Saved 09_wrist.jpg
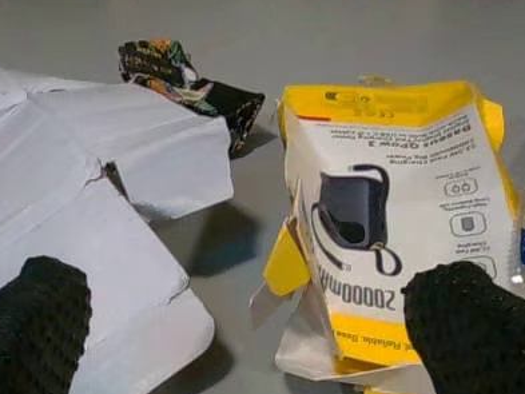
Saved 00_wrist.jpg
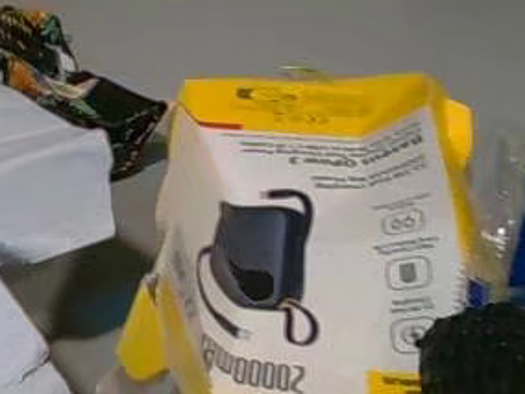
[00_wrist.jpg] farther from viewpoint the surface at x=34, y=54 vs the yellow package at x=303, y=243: the surface at x=34, y=54
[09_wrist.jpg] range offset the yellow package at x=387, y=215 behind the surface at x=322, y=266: 4.0 cm
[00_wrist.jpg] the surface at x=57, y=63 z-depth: 34.7 cm
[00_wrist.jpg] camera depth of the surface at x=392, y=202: 25.0 cm
